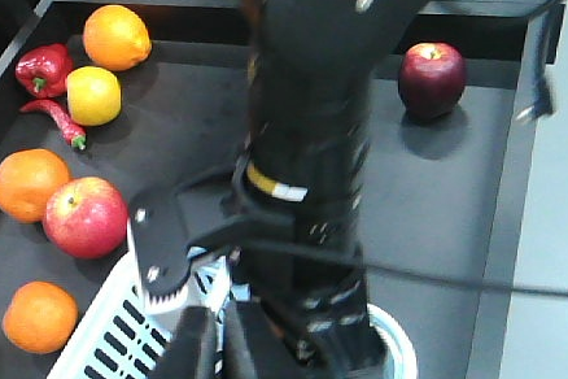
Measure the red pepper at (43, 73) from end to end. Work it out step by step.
Physical span ≈ 8.0 cm
Edge pixels: (23, 84), (71, 59)
Span in the image = √((71 - 23)² + (84 - 59)²) = 54 px
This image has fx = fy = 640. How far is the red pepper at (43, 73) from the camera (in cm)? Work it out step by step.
Depth = focal length · physical span / span in the image = 640 · 8.0 / 54 = 94.8 cm
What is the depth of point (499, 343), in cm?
52.0
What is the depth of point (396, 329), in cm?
49.7
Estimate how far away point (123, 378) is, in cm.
60.5
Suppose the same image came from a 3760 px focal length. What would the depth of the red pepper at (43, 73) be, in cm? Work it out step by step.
Depth = focal length · physical span / span in the image = 3760 · 8.0 / 54 = 557.0 cm
